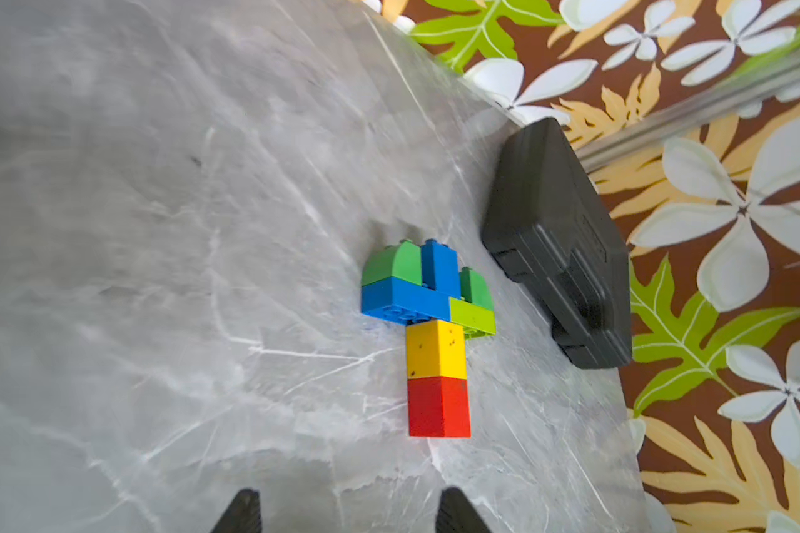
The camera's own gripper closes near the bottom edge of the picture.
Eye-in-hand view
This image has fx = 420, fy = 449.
Q: how far are the fingertips from the green brick seen at (398, 261) (cm)? Reply in plain English.
Looks like 21.2 centimeters.
In image terms, is the blue brick seen at (440, 258) left of the end effector? Reply YES or NO.
NO
if the hand moves 60 centimeters straight ahead, does it still fall short of the blue brick seen at (440, 258)
Reply YES or NO.
NO
whats the distance gripper tips -> the yellow brick seen at (436, 355)
I need it in cm. Reply in plain English.
About 21.9 centimeters.
